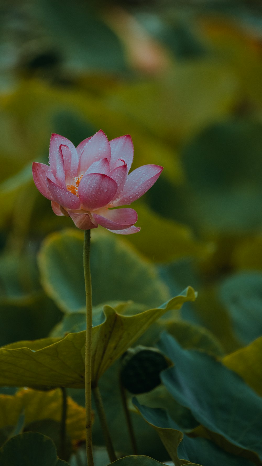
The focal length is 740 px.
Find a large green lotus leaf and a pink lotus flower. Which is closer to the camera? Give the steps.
Large green lotus leaf: pixel (105, 271), depth ≈ 163.4 cm
Pink lotus flower: pixel (94, 182), depth ≈ 101.8 cm
Compare the depths: 101.8 < 163.4
Closer: pink lotus flower
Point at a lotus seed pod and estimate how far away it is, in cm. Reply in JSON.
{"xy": [141, 369], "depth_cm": 125.9}
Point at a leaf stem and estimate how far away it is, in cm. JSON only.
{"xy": [103, 423], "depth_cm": 118.5}
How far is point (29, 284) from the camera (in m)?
2.056
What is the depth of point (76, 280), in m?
1.631
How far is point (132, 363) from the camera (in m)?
1.257
